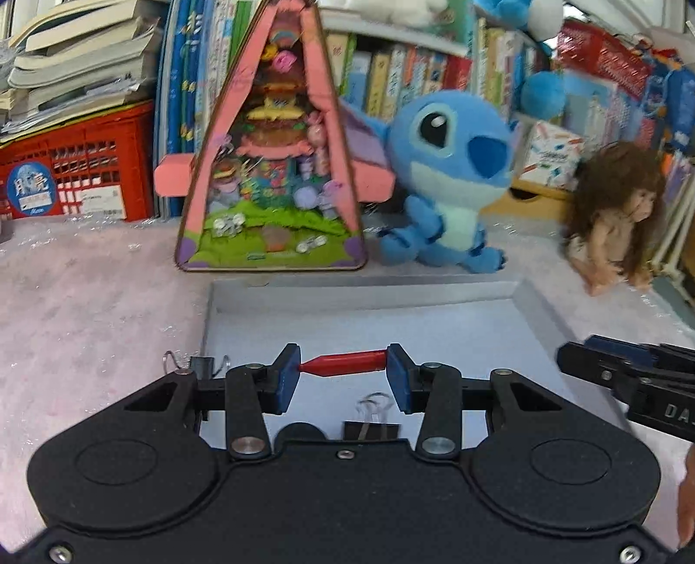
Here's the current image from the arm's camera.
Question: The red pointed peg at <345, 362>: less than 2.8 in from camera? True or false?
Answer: False.

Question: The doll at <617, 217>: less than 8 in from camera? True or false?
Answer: False.

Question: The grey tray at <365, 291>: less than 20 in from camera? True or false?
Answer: True.

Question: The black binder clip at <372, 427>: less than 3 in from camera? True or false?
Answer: False.

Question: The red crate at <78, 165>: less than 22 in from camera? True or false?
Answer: True.

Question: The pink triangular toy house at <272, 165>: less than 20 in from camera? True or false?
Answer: True.

